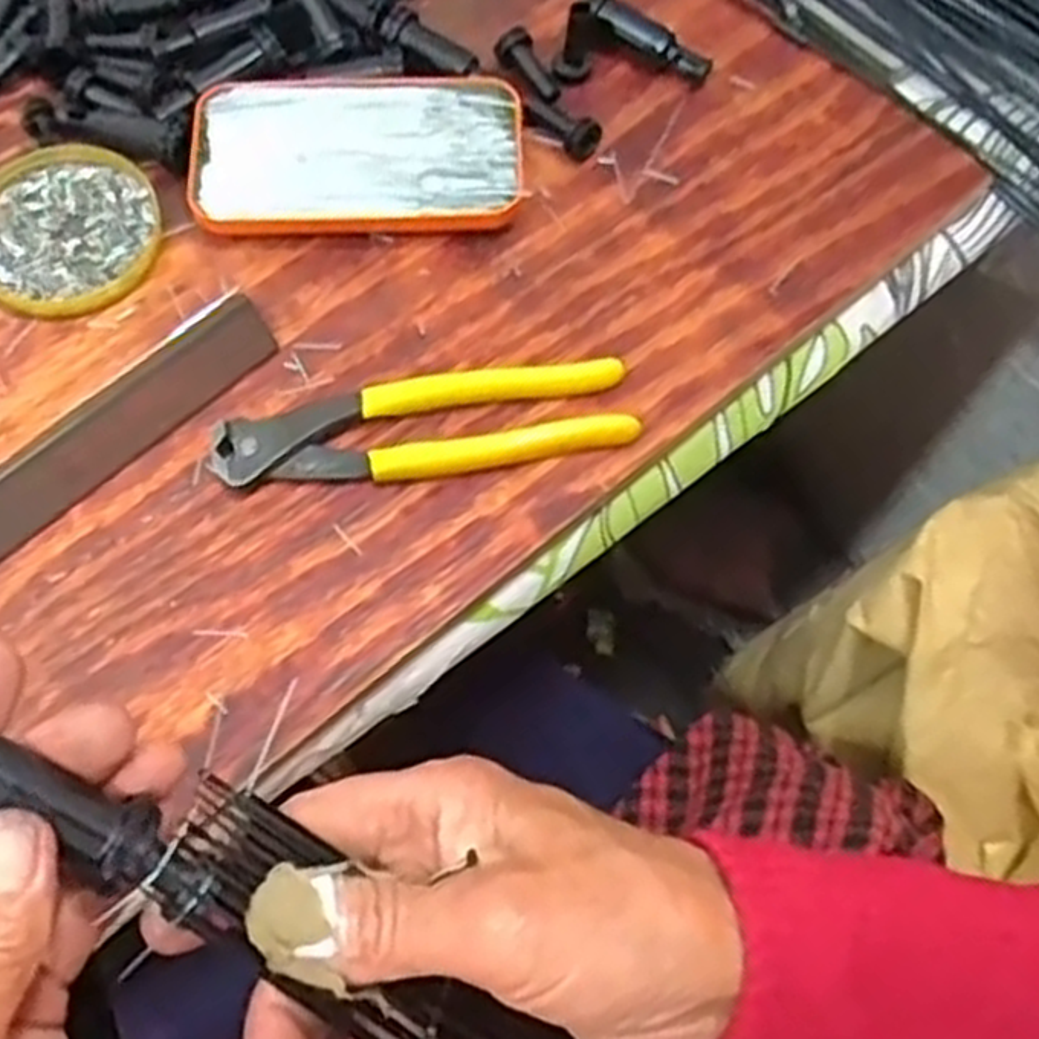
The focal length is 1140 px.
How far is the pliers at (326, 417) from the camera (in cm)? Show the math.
Opposite edges: (209, 468), (616, 357)
Physical size across the line of sight ≈ 16.8 cm
Size in pixels = √((616 - 209)² + (468 - 357)²) = 422 px
Depth = focal length · physical size / size in pixels = 1140 · 16.8 / 422 = 45.4 cm
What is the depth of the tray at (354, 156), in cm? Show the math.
Opposite edges: (189, 158), (523, 152)
Physical size across the line of sight ≈ 14.8 cm
Size in pixels = √((523 - 189)² + (158 - 152)²) = 334 px
Depth = focal length · physical size / size in pixels = 1140 · 14.8 / 334 = 50.5 cm
